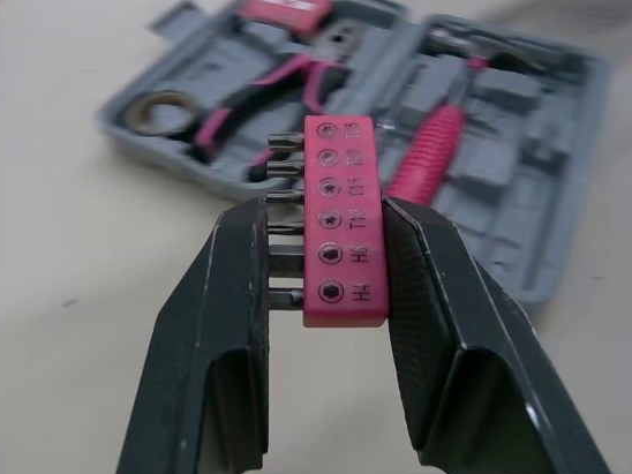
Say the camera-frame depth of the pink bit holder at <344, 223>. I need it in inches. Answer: 3.6in
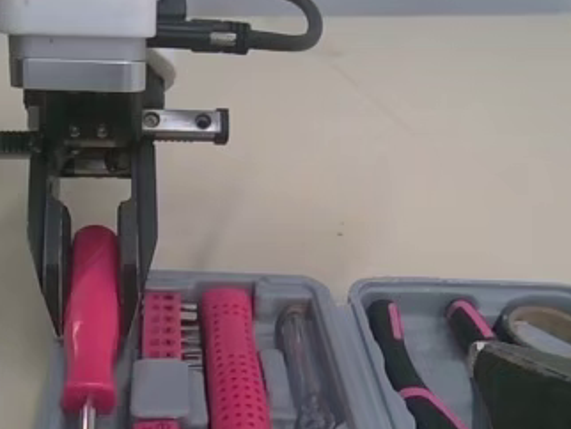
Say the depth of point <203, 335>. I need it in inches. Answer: 11.1in
